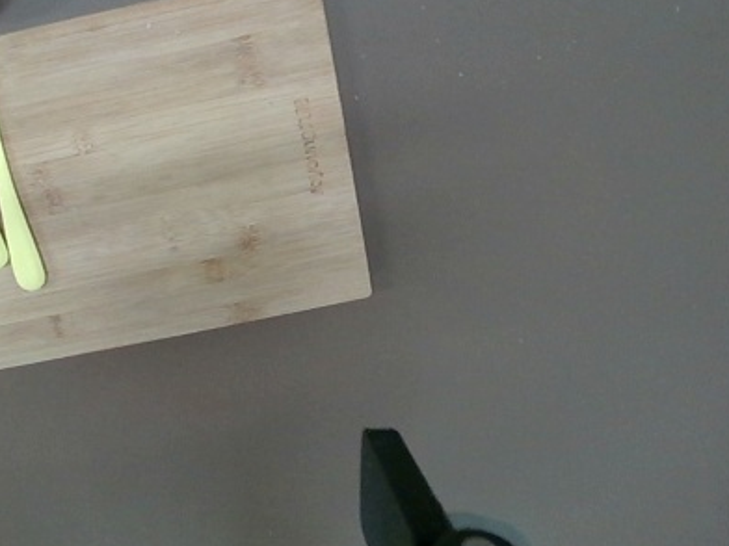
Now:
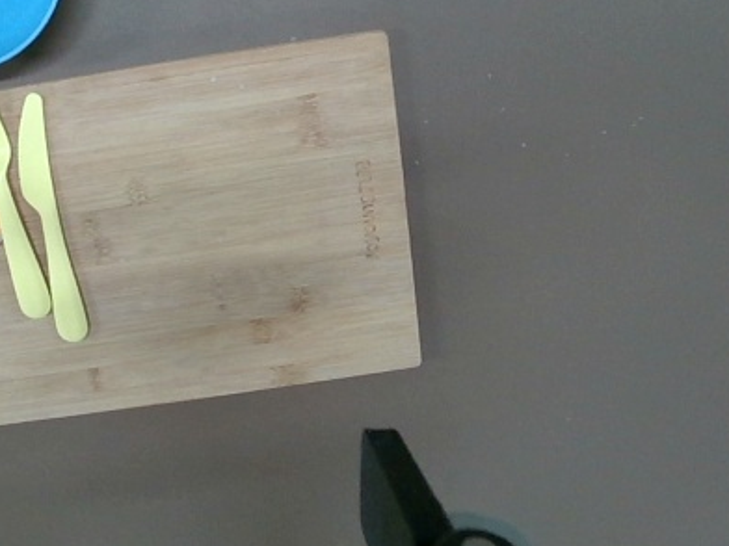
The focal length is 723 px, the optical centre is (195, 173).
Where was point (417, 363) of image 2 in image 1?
[367, 293]
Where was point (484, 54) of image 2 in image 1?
out of view
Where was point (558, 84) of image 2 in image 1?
[491, 12]
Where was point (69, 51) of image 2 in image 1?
[7, 6]
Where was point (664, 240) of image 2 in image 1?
[604, 161]
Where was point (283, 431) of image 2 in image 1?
[243, 367]
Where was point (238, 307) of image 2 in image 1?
[190, 248]
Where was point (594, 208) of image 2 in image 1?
[533, 133]
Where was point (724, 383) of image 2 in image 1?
[668, 297]
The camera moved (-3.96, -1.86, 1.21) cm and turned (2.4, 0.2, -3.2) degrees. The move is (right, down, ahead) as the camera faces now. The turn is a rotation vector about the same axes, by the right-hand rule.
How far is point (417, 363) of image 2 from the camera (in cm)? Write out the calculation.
In image 1: (367, 293)
Lens distortion: small
Corrected for the turn = (367, 293) rotated by (-2.4, -0.2, 3.2) degrees = (358, 334)
Parallax in x = 358 - 417 = -59 px
Pixels from centre = 358 - 195 = 163 px
Depth = (focal length * move right - pixels from centre * move ahead) / parallax = (723 * (-3.96) - 163 * 1.21) / (-59) = (-2863.08 - 197.23) / (-59) = -3060.31 / (-59) = 51.9 cm
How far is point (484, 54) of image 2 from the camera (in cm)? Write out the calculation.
In image 1: out of view, so can't triangulate
Depth ≈ 48.4 cm
